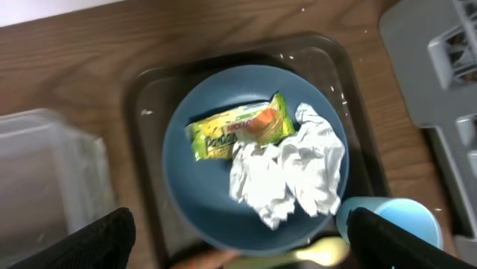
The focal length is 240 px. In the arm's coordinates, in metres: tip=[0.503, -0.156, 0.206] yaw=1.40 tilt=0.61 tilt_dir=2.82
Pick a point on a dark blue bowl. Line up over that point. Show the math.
Dark blue bowl: pixel (202, 187)
Spot straight below the gripper: (221, 186)
Offset right in the picture ≈ -0.023 m
Offset up in the picture ≈ -0.002 m
Picture right, in the arm's axes = (cos(yaw), sin(yaw)) = (cos(1.40), sin(1.40)) = (0.170, 0.985)
Picture up, in the arm's axes = (-sin(yaw), cos(yaw)) = (-0.985, 0.170)
Move = offset right · picture right + offset up · picture up = -0.023 · (0.170, 0.985) + (-0.002) · (-0.985, 0.170) = (-0.002, -0.023) m
Target = tip + move = (0.503, -0.156) + (-0.002, -0.023) = (0.501, -0.179) m
Length of the move = √((-0.002)² + (-0.023)²) = 0.023 m
Lined up to begin with (within 0.02 m)? 0.023 ≥ 0.02, so no
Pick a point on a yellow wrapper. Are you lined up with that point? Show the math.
Yellow wrapper: pixel (238, 129)
Spot straight below the gripper: (221, 186)
Offset right in the picture ≈ 0.019 m
Offset up in the picture ≈ 0.067 m
Picture right, in the arm's axes = (cos(yaw), sin(yaw)) = (cos(1.40), sin(1.40)) = (0.170, 0.985)
Picture up, in the arm's axes = (-sin(yaw), cos(yaw)) = (-0.985, 0.170)
Move = offset right · picture right + offset up · picture up = 0.019 · (0.170, 0.985) + 0.067 · (-0.985, 0.170) = (-0.063, 0.030) m
Target = tip + move = (0.503, -0.156) + (-0.063, 0.030) = (0.440, -0.126) m
Length of the move = √((-0.063)² + 0.030²) = 0.070 m
Lined up (within 0.02 m)? 0.070 ≥ 0.02, so no
